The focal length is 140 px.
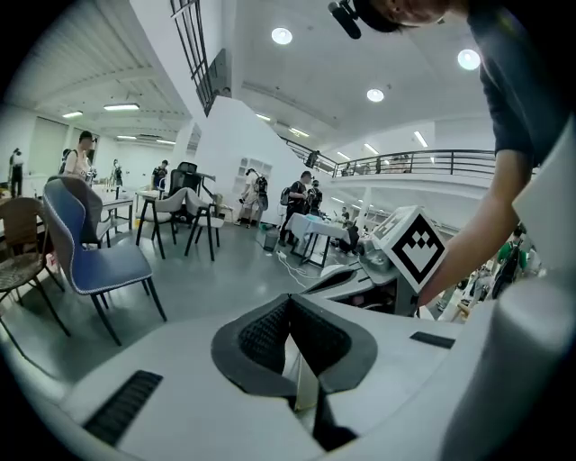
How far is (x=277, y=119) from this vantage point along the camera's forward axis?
7363mm

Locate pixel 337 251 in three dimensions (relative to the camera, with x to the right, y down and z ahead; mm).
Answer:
(1521, 712, 3983)

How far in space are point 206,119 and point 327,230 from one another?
4704 millimetres

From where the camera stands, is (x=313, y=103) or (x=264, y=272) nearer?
(x=264, y=272)

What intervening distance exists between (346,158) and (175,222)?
34.355 ft

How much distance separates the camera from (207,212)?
1435 millimetres

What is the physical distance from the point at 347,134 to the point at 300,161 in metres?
4.704

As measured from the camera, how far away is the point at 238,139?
3.654m

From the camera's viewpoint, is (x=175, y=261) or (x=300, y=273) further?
(x=300, y=273)

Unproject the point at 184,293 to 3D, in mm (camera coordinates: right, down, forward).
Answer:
(-889, 562, 952)

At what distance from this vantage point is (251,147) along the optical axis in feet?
12.608

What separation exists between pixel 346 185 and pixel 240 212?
16.269 feet

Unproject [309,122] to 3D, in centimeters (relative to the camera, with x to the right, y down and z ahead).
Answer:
(127.4, -633.0, 695.7)

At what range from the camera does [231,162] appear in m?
3.751

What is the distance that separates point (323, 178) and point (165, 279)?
7279 millimetres

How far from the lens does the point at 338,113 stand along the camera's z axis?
17.877 feet

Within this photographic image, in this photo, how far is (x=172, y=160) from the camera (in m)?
2.517

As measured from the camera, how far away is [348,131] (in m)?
6.331

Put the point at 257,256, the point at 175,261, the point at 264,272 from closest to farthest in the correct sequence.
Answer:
the point at 175,261 < the point at 264,272 < the point at 257,256

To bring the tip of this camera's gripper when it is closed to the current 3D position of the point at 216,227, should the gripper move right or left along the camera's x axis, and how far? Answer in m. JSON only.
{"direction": "left", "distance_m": 0.880}

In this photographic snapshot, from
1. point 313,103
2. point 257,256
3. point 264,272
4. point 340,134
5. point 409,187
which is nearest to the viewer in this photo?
point 264,272

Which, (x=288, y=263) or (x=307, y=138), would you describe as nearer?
(x=288, y=263)

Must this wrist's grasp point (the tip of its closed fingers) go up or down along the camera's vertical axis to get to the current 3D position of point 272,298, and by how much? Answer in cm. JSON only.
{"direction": "down", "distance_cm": 66.3}

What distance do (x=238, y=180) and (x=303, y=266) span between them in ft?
10.594

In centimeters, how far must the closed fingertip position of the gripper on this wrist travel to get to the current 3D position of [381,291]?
9.8

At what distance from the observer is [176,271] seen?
3.790 feet

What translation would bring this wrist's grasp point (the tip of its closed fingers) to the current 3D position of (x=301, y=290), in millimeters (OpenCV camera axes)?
(152, 705, 1466)
